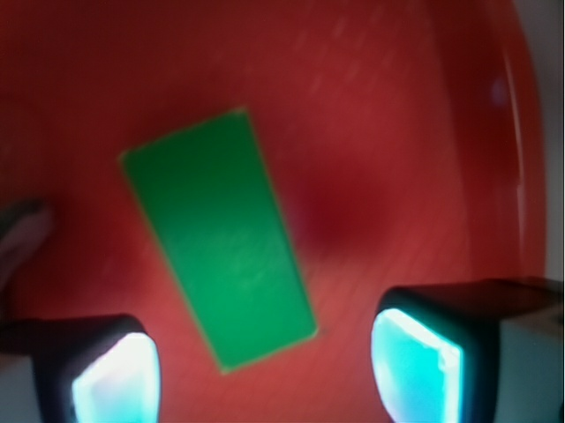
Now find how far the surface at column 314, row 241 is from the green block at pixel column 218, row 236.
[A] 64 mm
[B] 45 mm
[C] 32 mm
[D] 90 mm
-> C
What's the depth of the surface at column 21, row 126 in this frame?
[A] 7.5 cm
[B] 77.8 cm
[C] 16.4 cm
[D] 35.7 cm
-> A
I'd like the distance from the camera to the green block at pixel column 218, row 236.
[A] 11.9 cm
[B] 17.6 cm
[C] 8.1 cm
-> C
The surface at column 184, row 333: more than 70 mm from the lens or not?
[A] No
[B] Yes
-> B
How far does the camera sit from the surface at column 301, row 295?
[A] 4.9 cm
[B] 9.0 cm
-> B
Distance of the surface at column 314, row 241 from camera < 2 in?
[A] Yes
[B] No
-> B
